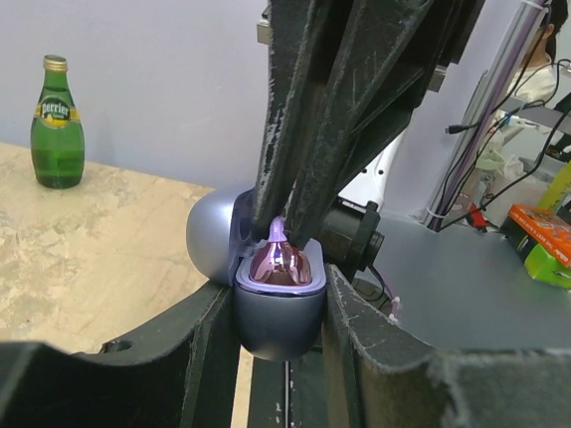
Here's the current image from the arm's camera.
The camera sees the spot at (249, 305) at a depth of 10.8 centimeters.
Between the case at (279, 311) and the spot at (239, 51), the one closer to the camera is the case at (279, 311).
From the viewpoint of this photo, the spot at (92, 188) is 62.0 centimeters away.
The camera is separated from the spot at (570, 87) by 65.9 centimeters.
Going straight from the spot at (92, 188) to the case at (279, 311) covers 60.0 centimeters.
